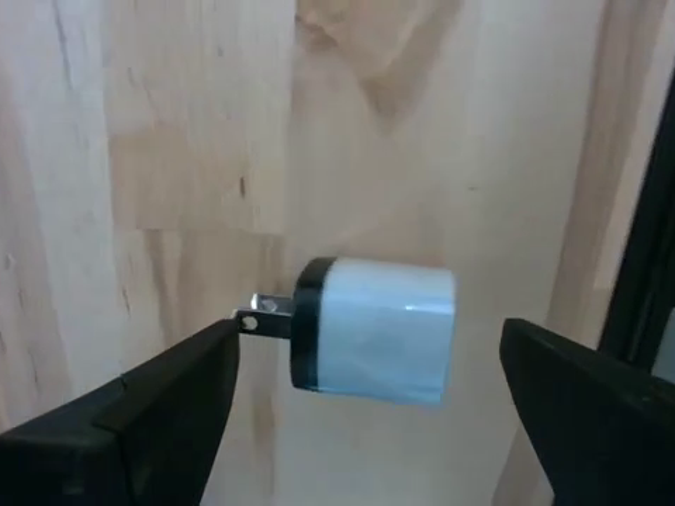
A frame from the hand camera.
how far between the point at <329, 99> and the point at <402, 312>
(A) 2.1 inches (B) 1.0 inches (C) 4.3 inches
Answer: (A) 2.1 inches
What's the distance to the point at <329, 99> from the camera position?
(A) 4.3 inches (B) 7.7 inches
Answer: (A) 4.3 inches
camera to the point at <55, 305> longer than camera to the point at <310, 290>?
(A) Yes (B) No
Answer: (A) Yes
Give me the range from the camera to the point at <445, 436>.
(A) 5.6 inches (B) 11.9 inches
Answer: (A) 5.6 inches
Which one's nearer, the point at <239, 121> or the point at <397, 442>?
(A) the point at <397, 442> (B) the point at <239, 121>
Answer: (B) the point at <239, 121>
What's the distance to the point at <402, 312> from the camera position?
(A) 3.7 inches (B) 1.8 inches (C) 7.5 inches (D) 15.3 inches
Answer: (A) 3.7 inches
